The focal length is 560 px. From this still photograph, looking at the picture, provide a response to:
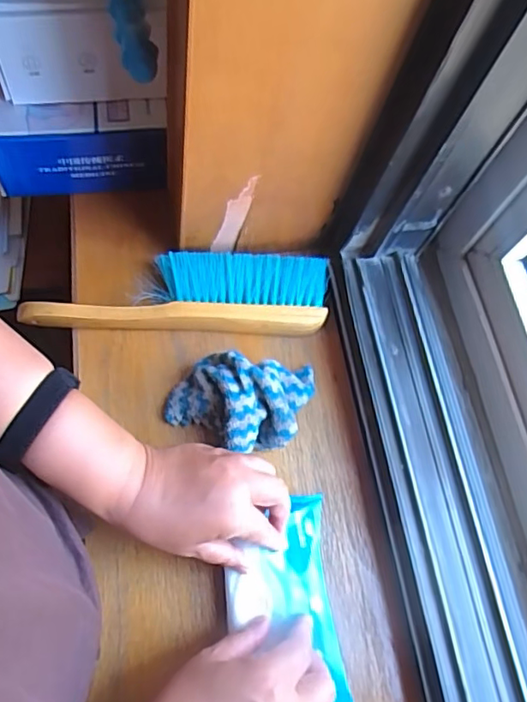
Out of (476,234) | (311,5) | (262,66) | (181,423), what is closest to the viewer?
(311,5)

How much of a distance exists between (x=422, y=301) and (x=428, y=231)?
71mm

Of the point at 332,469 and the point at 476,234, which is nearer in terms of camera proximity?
the point at 332,469

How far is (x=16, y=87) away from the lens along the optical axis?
0.512m

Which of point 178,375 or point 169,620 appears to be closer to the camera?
point 169,620

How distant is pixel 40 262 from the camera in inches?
31.71

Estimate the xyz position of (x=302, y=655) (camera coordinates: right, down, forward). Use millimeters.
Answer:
(24, 209, 397)

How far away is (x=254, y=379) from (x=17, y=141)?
1.077 ft

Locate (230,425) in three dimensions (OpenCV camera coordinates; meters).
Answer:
(-0.031, 0.064, 0.485)

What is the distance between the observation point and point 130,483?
39.1 centimetres

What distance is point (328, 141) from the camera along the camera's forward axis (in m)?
0.470

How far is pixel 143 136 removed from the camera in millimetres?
559

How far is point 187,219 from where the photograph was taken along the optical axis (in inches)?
21.22

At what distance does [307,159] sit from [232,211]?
88mm

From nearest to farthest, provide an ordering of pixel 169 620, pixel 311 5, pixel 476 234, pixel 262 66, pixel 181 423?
pixel 311 5 → pixel 262 66 → pixel 169 620 → pixel 181 423 → pixel 476 234

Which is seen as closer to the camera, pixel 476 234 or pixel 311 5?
pixel 311 5

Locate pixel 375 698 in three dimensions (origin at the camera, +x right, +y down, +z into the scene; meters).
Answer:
(0.087, 0.278, 0.471)

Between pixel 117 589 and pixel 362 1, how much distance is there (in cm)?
47.6

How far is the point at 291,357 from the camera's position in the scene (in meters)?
0.576

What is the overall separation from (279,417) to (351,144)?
0.241 meters

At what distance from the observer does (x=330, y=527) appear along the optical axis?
518 millimetres

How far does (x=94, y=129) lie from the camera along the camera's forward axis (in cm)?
53.5

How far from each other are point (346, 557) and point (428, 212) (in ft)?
1.079
